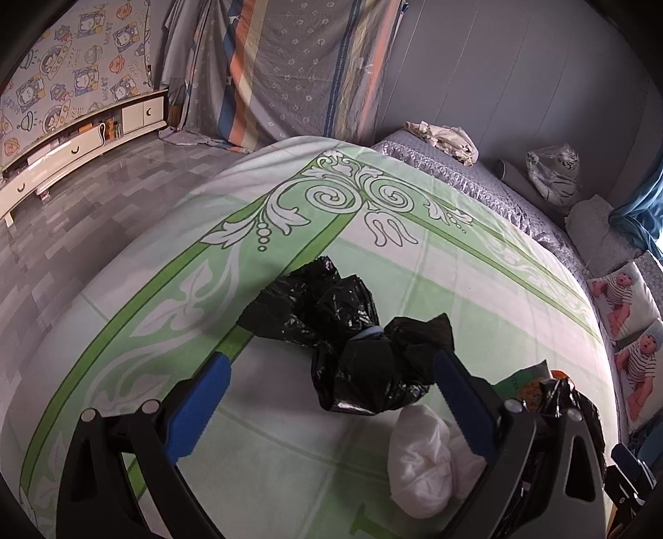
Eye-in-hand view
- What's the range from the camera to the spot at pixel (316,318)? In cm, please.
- 15.4 cm
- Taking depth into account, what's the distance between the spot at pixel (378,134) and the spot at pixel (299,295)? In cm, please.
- 197.6 cm
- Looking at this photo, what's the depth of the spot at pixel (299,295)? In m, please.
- 0.166 m
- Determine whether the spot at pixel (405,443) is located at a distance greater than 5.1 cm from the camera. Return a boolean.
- True
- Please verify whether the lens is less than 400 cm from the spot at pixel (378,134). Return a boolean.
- True
